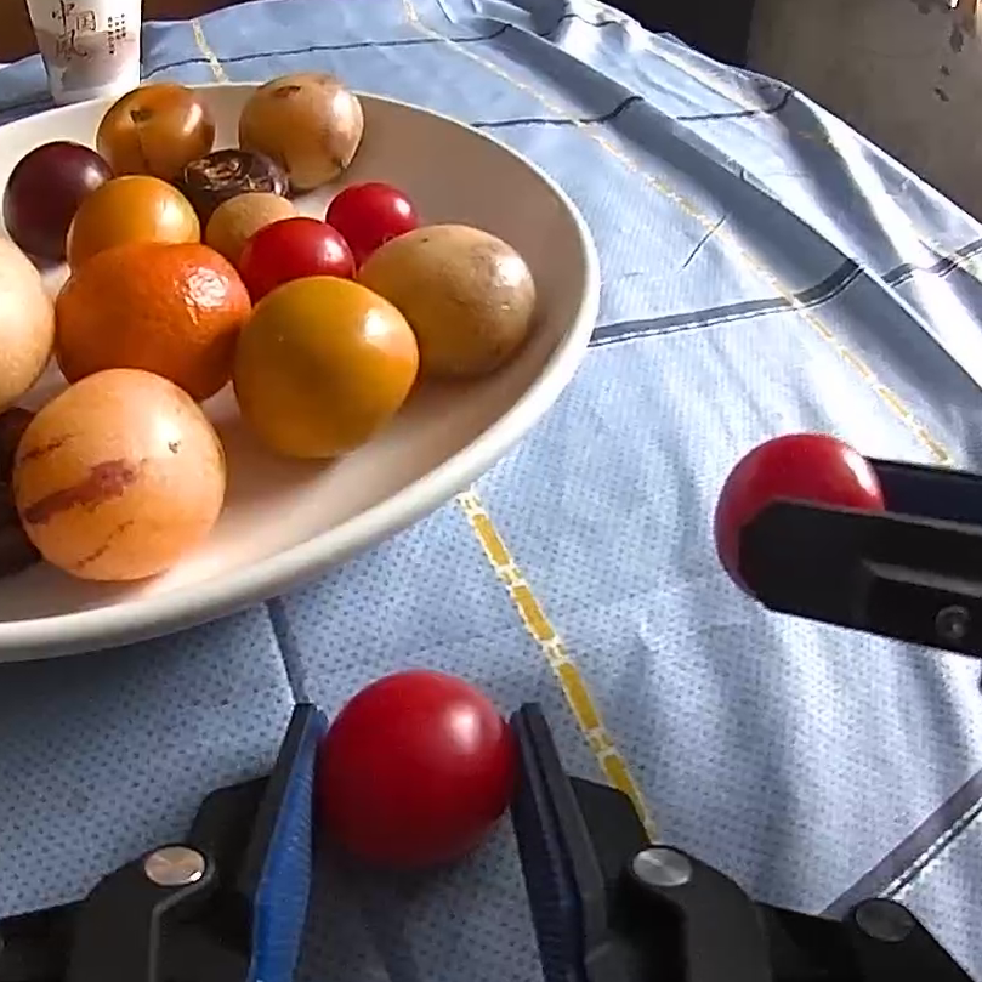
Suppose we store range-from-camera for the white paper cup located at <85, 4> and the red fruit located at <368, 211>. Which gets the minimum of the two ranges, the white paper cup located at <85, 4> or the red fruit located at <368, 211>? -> the red fruit
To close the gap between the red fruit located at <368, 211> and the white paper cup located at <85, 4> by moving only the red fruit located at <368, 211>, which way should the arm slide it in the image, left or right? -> left
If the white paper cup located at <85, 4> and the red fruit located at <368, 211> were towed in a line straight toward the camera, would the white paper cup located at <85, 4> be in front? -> no
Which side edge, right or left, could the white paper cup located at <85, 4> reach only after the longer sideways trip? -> right
